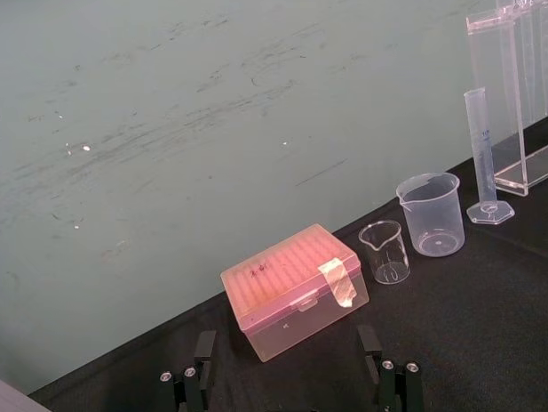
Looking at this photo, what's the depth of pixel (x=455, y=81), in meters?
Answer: approx. 0.726 meters
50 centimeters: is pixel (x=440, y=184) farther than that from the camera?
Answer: nope
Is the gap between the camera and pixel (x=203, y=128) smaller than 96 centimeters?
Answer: yep
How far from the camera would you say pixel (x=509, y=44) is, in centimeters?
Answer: approx. 30.7 centimeters
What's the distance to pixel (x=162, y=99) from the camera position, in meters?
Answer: approx. 0.579 meters
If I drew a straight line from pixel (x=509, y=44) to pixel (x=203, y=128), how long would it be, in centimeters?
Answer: approx. 44.7 centimeters
